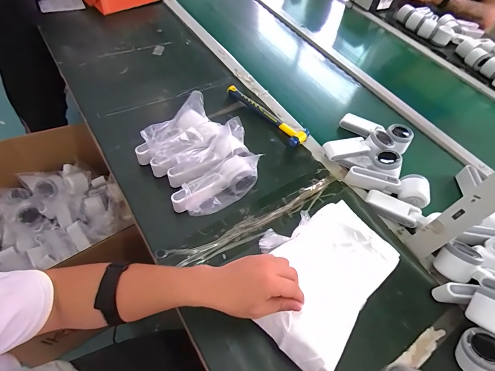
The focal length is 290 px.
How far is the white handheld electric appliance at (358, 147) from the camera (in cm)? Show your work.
Edge pixels: (325, 154), (392, 138)
Real size parallel to the image plane ≈ 15.7 cm
Apparent size = √((392 - 325)² + (154 - 138)²) = 69 px
Depth = focal length · real size / apparent size = 290 · 15.7 / 69 = 66.0 cm
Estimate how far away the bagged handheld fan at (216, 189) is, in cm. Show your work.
Edge pixels: (173, 206), (262, 155)
Real size parallel to the image plane ≈ 19.6 cm
Apparent size = √((262 - 173)² + (206 - 155)²) = 103 px
Depth = focal length · real size / apparent size = 290 · 19.6 / 103 = 55.2 cm
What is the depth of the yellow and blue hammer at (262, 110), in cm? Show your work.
Edge pixels: (226, 91), (306, 139)
Real size parallel to the image plane ≈ 23.4 cm
Apparent size = √((306 - 226)² + (139 - 91)²) = 93 px
Depth = focal length · real size / apparent size = 290 · 23.4 / 93 = 73.0 cm
